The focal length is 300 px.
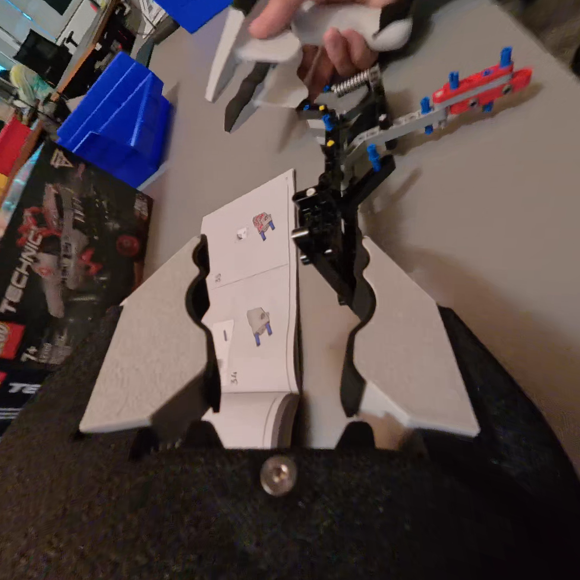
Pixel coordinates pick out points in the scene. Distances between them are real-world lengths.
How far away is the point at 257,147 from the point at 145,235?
0.661 feet

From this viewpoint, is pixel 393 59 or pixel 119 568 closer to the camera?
pixel 119 568

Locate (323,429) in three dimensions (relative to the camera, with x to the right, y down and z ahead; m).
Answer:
(0.019, 0.082, 0.187)

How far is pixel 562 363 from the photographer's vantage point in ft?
0.441

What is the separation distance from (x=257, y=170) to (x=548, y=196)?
24.2 centimetres

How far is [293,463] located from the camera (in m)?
0.054

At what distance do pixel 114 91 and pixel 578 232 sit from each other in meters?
0.690

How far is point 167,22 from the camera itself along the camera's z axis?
71.9 cm

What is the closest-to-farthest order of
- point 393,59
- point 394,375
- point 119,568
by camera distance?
point 119,568 → point 394,375 → point 393,59

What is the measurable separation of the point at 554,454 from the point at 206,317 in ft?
0.831

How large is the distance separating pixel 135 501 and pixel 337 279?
0.122 metres

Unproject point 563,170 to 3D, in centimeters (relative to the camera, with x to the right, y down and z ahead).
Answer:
(13.9, -6.2, 15.4)

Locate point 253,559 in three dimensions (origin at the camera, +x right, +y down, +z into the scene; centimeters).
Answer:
(-0.5, 3.7, 4.4)

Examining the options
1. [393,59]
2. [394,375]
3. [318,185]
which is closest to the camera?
[394,375]

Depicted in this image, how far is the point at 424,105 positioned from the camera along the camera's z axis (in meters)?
0.175

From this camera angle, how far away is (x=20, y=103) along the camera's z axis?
142.03 inches

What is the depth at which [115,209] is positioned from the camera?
0.379 m

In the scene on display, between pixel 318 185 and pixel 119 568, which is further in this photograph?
pixel 318 185

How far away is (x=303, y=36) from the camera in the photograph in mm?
233

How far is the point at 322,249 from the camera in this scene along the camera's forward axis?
0.148m

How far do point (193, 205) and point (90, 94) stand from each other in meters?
0.402

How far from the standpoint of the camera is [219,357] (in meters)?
0.251

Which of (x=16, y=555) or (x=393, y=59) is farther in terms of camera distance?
(x=393, y=59)
